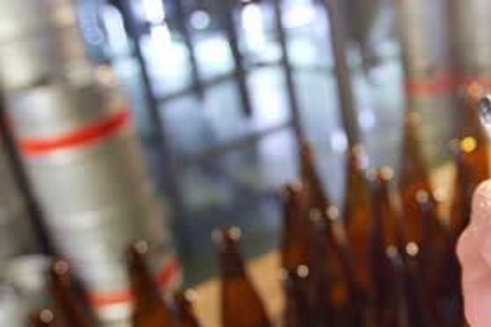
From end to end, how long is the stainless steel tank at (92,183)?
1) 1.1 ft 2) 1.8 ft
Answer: 2
